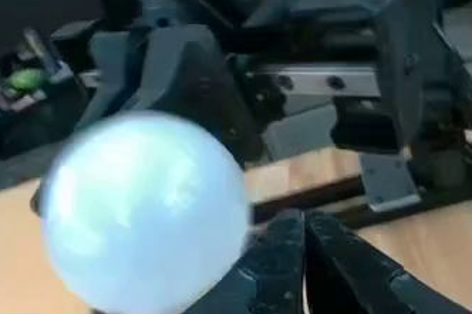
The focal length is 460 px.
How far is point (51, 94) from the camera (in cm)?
173.1
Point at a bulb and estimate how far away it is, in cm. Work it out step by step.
Position in the image: (147, 213)
Endpoints: (62, 280), (222, 145)
Span in the image = sqrt((222 - 62)**2 + (280 - 145)**2) = 209 px
Actual span ~ 5.7 cm
Depth = focal length * actual span / span in the image = 460 * 5.7 / 209 = 12.5 cm
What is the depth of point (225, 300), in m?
0.06
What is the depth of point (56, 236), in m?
0.12
